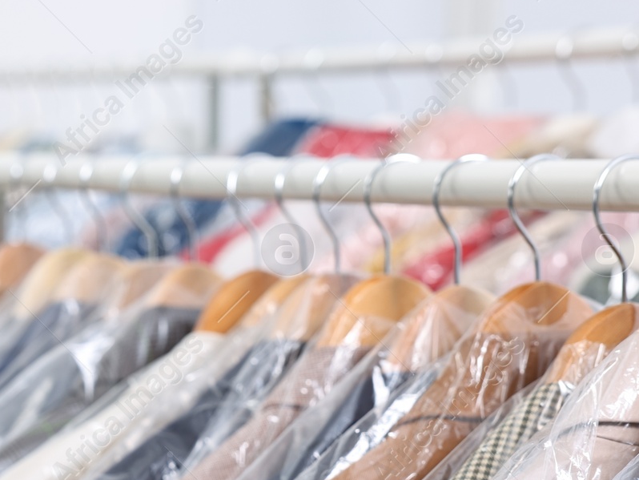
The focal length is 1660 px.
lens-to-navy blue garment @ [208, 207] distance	193.2cm
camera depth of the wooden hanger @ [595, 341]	111.7cm
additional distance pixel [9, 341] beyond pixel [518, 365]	31.7cm
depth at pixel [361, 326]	122.7cm
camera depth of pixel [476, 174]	116.8cm
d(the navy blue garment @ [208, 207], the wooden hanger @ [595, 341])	86.5cm
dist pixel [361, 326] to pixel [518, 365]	12.9cm
